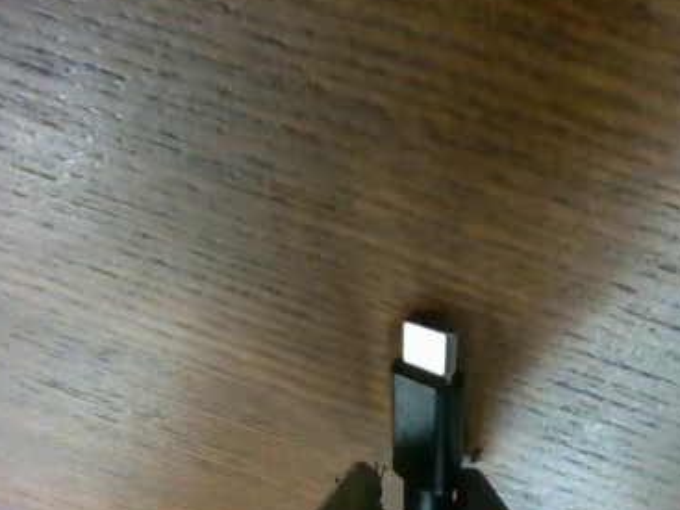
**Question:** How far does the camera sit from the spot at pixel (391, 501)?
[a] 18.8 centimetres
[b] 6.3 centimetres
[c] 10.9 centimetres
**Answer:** [c]

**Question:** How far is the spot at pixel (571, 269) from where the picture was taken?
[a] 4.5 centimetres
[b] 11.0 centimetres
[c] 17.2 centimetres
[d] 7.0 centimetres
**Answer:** [d]

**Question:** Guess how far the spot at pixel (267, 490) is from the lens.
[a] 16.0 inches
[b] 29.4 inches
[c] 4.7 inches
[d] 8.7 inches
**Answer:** [c]

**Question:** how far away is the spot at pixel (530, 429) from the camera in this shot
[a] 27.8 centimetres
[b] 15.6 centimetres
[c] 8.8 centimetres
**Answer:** [c]

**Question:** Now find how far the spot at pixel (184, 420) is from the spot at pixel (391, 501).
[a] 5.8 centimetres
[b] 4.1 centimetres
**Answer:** [b]

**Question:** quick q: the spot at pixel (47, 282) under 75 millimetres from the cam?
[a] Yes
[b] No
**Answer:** [b]

